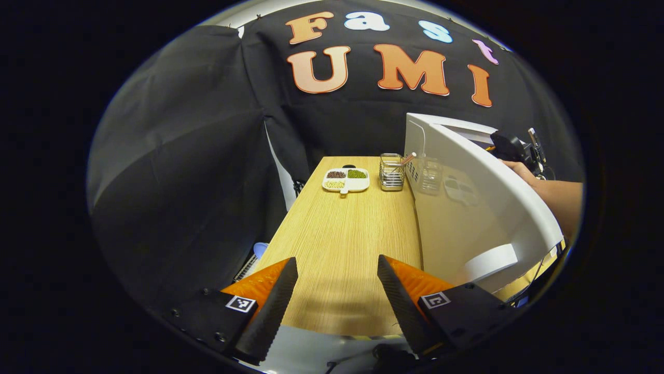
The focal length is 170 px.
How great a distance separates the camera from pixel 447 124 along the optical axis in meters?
0.299

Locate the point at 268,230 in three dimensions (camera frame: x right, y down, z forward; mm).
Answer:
(-406, 293, 982)

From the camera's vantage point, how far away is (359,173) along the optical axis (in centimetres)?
62.2

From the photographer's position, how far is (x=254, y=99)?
68.5 cm

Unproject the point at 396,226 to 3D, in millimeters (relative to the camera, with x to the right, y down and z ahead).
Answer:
(159, 101, 379)

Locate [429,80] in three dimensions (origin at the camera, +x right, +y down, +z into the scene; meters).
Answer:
(0.464, -0.593, 0.514)

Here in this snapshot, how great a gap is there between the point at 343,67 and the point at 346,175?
600 millimetres

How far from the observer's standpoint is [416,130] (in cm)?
40.8

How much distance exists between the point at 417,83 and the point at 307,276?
92.5cm

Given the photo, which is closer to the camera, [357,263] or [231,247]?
[357,263]

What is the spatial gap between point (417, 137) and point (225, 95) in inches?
30.99

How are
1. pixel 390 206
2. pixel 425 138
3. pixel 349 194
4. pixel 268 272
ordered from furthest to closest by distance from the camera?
pixel 349 194 → pixel 390 206 → pixel 425 138 → pixel 268 272

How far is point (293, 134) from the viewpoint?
3.039 feet

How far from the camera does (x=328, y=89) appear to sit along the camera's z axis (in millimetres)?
680

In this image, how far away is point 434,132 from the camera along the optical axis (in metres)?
0.268

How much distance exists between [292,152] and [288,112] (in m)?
0.282

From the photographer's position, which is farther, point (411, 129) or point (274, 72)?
point (274, 72)

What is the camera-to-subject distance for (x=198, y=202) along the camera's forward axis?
1.573 feet

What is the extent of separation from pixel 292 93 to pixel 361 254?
897mm

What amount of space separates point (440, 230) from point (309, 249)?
26.4 centimetres

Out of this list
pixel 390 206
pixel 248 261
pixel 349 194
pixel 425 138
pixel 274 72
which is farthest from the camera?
pixel 248 261

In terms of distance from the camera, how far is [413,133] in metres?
0.446
